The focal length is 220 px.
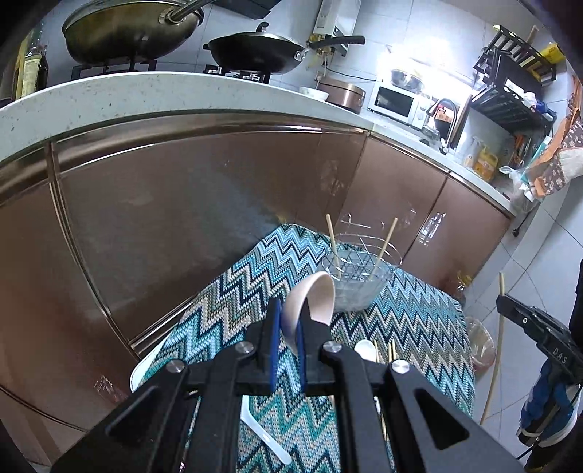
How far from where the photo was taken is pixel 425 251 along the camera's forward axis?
1063 mm

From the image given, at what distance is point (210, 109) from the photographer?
8.88 inches

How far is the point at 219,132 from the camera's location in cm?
26.1

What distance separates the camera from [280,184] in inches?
19.16

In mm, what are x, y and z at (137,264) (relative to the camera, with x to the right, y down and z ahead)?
(-199, 26, 248)

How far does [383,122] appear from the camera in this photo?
1.33 metres

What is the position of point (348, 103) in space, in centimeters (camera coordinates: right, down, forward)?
(38.7, -90.5, 118.9)

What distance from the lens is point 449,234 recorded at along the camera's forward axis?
948mm

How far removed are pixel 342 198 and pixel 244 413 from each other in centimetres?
105.1

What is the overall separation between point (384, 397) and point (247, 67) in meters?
0.75

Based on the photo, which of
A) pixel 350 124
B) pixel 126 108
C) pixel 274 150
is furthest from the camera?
pixel 350 124

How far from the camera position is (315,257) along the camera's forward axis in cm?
53.3

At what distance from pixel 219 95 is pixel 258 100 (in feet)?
0.26

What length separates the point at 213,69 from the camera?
58.0cm

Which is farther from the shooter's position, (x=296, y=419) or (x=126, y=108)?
(x=296, y=419)

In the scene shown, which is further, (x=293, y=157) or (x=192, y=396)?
(x=293, y=157)

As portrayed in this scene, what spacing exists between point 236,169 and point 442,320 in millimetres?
577

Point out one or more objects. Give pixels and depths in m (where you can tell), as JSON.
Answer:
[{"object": "pale pink spoon", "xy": [310, 304]}, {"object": "clear holder", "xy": [359, 282]}, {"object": "zigzag cloth", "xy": [237, 309], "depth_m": 0.366}, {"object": "chopstick", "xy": [500, 337]}, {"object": "white spoon", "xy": [366, 351]}]
